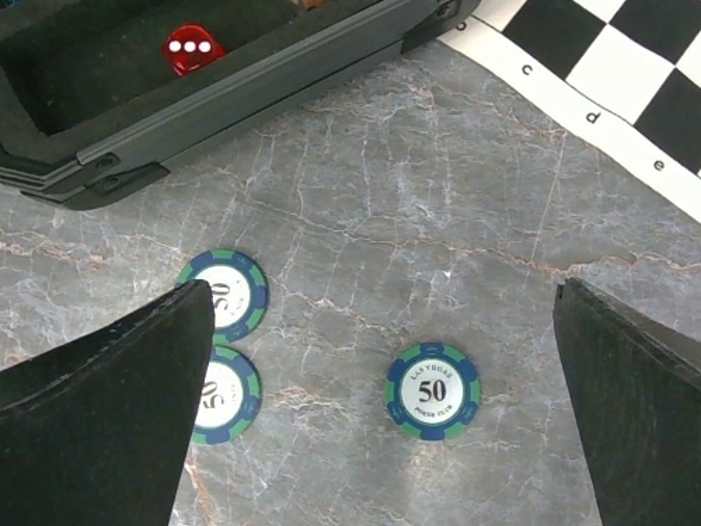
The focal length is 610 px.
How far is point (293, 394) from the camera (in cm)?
25.5
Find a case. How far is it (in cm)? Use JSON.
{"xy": [89, 121], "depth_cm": 21.0}
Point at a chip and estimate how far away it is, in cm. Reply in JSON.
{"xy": [431, 382], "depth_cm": 25.4}
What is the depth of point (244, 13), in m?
0.24
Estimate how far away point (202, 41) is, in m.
0.22
